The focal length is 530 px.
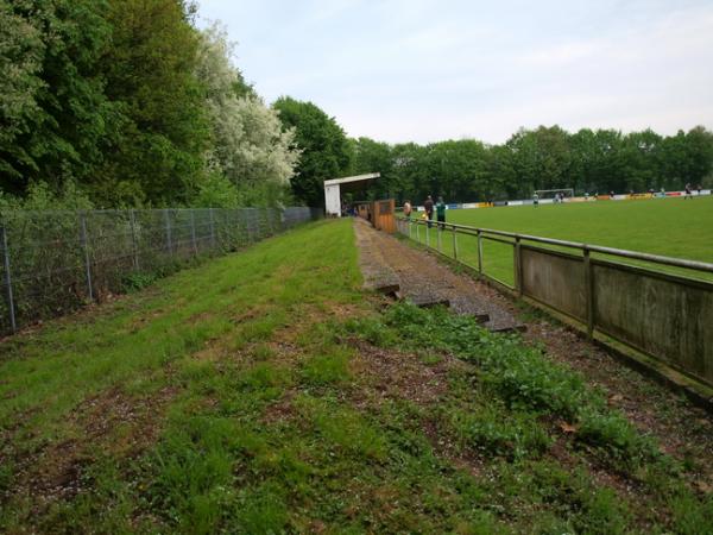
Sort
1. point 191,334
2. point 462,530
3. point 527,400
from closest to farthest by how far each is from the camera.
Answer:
point 462,530
point 527,400
point 191,334

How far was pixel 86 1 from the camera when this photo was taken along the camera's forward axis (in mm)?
14094

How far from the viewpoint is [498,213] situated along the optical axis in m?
49.4

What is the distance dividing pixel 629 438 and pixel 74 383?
15.9 ft

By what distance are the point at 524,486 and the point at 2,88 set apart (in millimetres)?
10751

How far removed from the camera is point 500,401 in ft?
13.1

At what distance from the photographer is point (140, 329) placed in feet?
25.7

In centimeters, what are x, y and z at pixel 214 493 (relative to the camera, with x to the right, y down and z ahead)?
(-74, 119, 276)

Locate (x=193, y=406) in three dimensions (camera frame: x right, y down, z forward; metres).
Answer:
(-1.18, 1.00, 3.79)

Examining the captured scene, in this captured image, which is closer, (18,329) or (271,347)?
(271,347)

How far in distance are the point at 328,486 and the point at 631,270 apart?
376 centimetres

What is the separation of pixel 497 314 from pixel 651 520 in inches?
169

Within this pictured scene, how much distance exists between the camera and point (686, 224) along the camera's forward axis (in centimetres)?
2062

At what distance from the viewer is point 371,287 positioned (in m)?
7.21

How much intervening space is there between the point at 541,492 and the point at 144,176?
64.0ft

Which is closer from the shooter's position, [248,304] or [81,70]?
[248,304]

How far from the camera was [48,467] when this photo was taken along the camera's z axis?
3217 millimetres

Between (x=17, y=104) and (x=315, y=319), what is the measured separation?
24.8 feet

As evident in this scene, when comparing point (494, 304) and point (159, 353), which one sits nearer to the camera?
point (159, 353)

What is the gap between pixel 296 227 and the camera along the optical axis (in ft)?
128

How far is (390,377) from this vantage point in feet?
14.0

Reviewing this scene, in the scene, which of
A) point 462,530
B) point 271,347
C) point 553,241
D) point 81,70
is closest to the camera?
point 462,530

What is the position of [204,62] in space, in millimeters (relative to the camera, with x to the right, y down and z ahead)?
(-8450, -11432, 29312)
